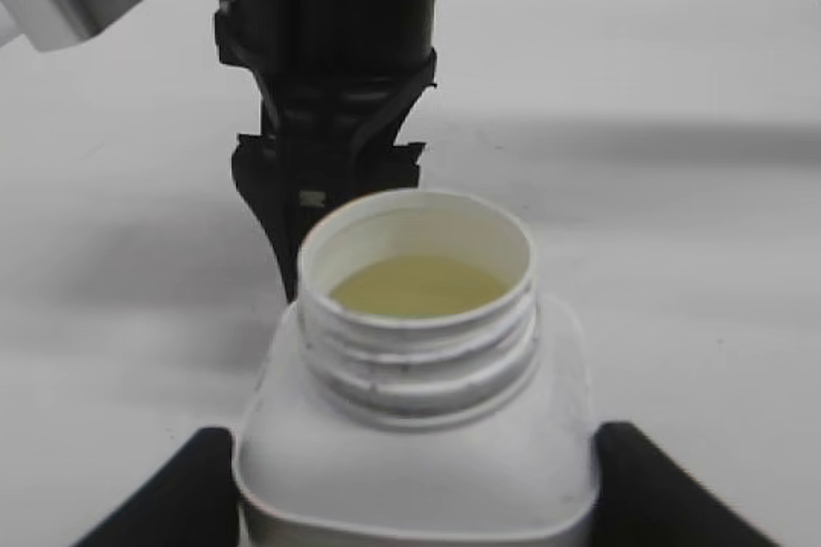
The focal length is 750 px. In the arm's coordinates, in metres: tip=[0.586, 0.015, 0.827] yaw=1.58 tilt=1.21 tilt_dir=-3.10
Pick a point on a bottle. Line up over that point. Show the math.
Bottle: pixel (416, 444)
Going straight down, the gripper lands at: (414, 485)
Offset right in the image ≈ 0.001 m
Offset up in the image ≈ -0.006 m, after correcting for the viewing angle (in raw pixels, the point is above the landing spot)
Image right, in the arm's axes = (cos(yaw), sin(yaw)) = (cos(1.58), sin(1.58)) = (-0.009, 1.000)
Image up, in the arm's axes = (-sin(yaw), cos(yaw)) = (-1.000, -0.009)
Move = offset right × image right + offset up × image up = 0.001 × (-0.009, 1.000) + (-0.006) × (-1.000, -0.009) = (0.006, 0.001) m
Goal = tip + move = (0.586, 0.015) + (0.006, 0.001) = (0.592, 0.016) m
Distance to move = √(0.006² + 0.001²) = 0.006 m
Lined up before the move (within 0.02 m)? 0.006 < 0.02, so yes
